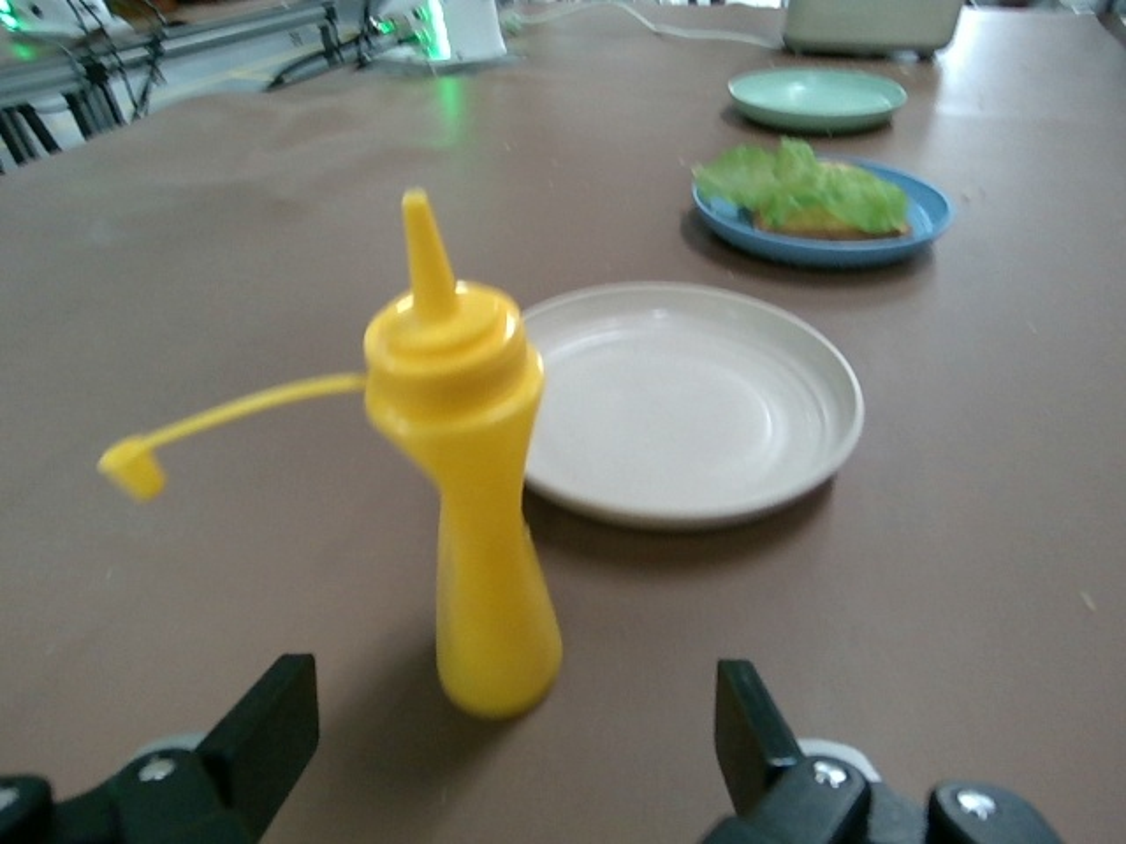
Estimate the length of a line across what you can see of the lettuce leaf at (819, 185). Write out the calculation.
Physical size: about 16.1 cm
Edge pixels: (693, 176), (902, 191)
Size in pixels = sqrt((902 - 693)^2 + (191 - 176)^2) = 210 px
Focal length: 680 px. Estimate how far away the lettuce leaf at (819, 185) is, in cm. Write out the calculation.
Distance from the camera = focal length * physical size / size in pixels = 680 * 16.1 / 210 = 52.1 cm
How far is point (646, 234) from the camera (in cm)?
55.1
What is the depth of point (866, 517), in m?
0.308
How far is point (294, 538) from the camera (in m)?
0.305
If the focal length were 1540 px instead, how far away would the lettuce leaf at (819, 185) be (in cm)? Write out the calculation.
Distance from the camera = focal length * physical size / size in pixels = 1540 * 16.1 / 210 = 118.1 cm
